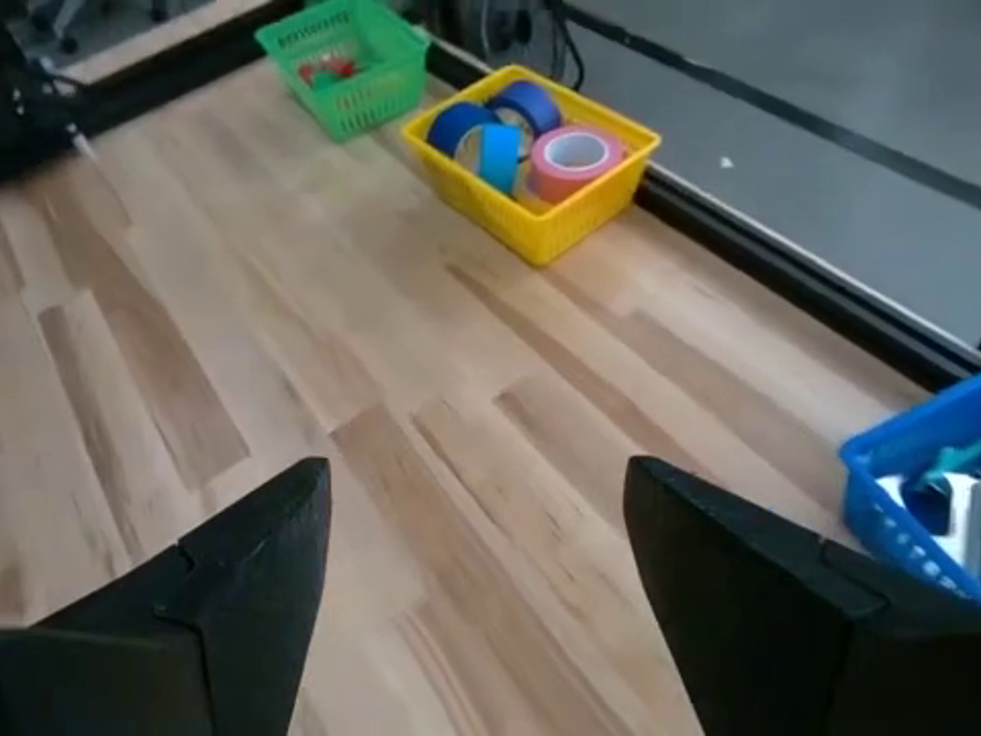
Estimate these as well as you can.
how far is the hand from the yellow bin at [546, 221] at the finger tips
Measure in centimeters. 32cm
